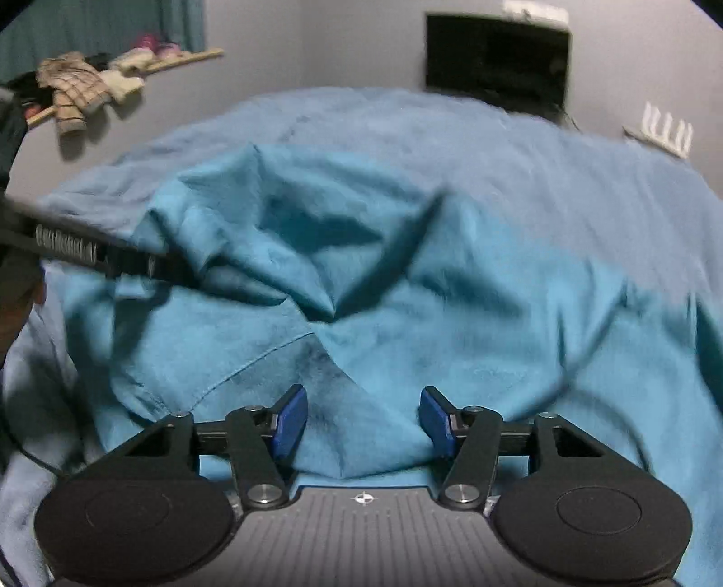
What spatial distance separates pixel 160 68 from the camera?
1292 millimetres

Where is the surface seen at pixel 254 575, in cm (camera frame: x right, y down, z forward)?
(-1.7, 3.9, 3.7)

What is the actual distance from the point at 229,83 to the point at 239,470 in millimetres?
2482

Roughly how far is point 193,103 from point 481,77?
5.729 feet

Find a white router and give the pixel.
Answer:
(665, 138)

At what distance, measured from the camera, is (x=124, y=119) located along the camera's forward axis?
128.0 cm

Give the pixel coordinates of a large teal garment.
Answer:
(407, 289)

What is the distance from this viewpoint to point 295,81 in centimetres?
211.9

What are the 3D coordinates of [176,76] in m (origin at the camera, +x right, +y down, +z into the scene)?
(-1.176, -1.459, 1.409)

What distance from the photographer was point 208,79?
1.594 meters

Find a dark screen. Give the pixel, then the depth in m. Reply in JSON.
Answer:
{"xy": [497, 59], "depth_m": 1.331}

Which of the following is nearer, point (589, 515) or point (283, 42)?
point (589, 515)

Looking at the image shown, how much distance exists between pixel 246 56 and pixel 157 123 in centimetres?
80.7

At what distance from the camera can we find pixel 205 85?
1604mm

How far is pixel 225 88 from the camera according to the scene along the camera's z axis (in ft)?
5.676

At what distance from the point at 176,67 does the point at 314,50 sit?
3.566 ft

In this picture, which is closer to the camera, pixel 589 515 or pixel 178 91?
pixel 589 515

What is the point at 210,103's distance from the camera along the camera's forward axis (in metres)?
1.702

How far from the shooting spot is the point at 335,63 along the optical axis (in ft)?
6.425

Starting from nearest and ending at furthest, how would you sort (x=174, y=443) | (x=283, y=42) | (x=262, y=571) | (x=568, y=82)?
(x=262, y=571) → (x=174, y=443) → (x=568, y=82) → (x=283, y=42)
